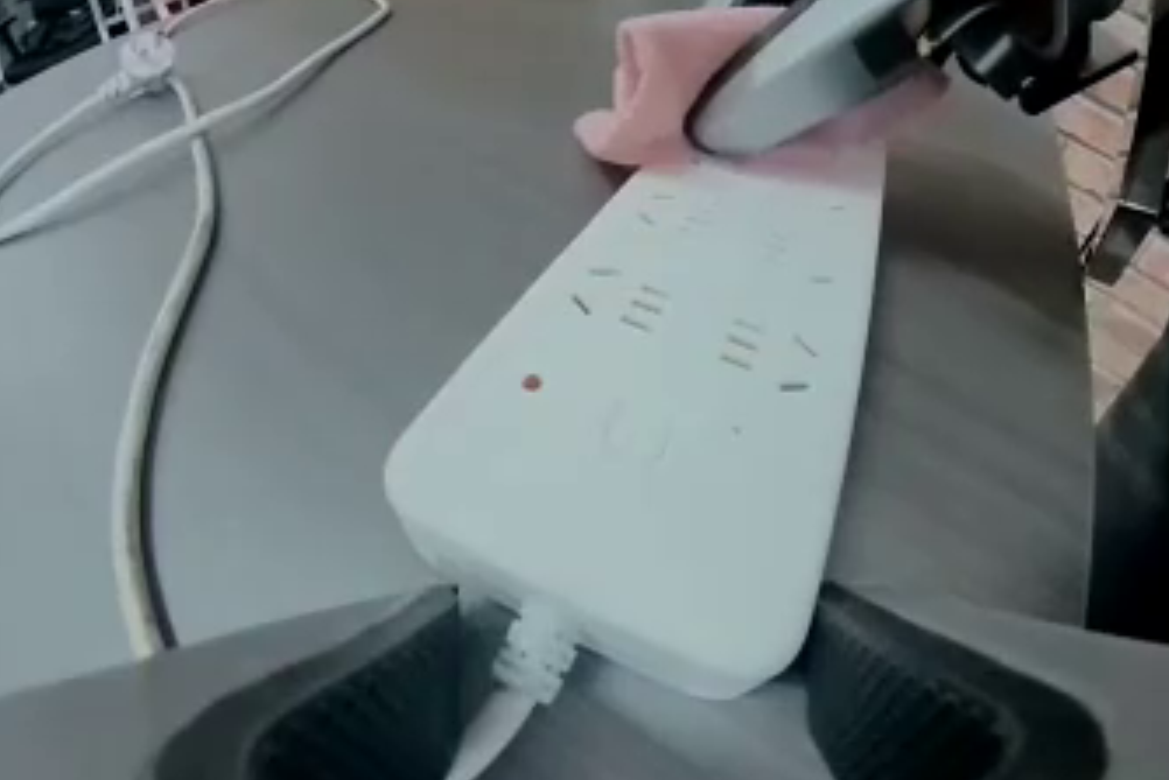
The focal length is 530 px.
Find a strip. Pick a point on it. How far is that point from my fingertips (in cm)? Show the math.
Where the fingertips would meet: at (671, 577), depth ≈ 11.0 cm
Strip: at (656, 393), depth ≈ 11.2 cm
Ahead = object depth - fingertip depth = 11.2 - 11.0 = 0.2 cm
Right of the fingertips ≈ -0.3 cm
Down from the fingertips ≈ -4.1 cm
Distance = √(ahead² + right² + down²) = √(0.2² + (-0.3)² + (-4.1)²) = 4.1 cm
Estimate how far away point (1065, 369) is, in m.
0.17
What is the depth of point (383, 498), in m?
0.12
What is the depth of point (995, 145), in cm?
31.3
